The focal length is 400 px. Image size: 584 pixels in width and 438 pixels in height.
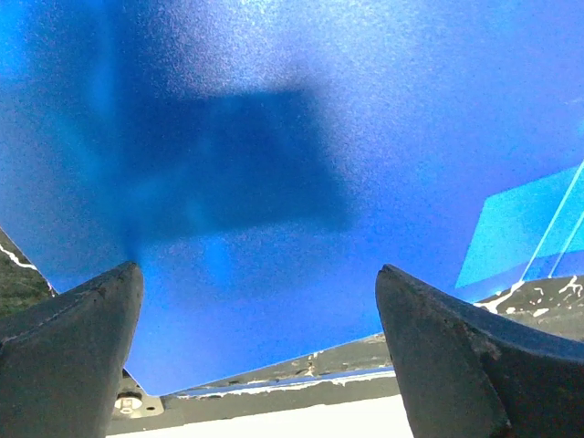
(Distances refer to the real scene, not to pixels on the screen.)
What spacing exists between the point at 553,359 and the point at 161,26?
123 millimetres

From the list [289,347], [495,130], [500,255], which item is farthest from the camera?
[289,347]

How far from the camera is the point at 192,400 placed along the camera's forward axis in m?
0.298

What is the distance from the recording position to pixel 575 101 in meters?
0.165

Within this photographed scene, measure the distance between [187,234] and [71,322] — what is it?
8.5 centimetres

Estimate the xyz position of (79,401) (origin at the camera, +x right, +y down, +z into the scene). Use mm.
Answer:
(-54, 47, 95)

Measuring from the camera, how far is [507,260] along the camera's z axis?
236 millimetres

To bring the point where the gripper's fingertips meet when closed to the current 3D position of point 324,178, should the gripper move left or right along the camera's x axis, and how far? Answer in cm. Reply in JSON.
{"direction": "right", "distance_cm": 2.6}

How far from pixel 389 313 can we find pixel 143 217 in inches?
4.11

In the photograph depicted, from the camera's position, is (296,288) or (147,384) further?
(147,384)

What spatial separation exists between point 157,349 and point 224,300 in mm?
62

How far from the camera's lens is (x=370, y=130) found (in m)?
0.155

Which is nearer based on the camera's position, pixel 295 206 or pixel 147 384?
pixel 295 206

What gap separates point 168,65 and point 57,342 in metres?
0.086

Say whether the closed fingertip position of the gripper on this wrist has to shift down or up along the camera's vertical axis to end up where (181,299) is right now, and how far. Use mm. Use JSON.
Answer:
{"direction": "down", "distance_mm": 24}

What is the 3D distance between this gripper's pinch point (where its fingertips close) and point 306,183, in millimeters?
43

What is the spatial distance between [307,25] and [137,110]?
0.062m

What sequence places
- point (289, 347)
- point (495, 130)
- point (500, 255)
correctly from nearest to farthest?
point (495, 130) → point (500, 255) → point (289, 347)

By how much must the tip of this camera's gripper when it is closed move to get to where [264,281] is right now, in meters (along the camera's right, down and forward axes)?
(-0.002, 0.014, 0.059)

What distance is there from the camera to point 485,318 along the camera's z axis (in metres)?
0.096

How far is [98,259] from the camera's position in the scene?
0.174 metres

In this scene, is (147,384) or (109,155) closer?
(109,155)

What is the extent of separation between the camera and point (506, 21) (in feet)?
0.445

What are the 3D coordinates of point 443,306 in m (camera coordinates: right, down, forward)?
(0.038, 0.022, 0.102)

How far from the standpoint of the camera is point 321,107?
14.4 centimetres

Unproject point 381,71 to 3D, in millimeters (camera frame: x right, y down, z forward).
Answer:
(31, -51, 139)

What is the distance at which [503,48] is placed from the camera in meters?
0.143
